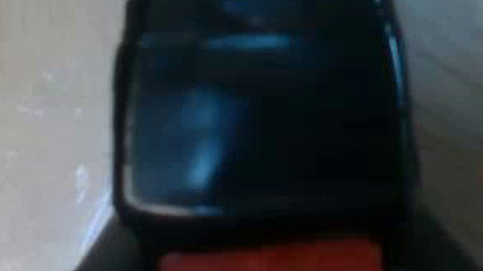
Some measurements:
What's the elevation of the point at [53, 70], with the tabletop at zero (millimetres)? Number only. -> 0
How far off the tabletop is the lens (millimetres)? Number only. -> 137
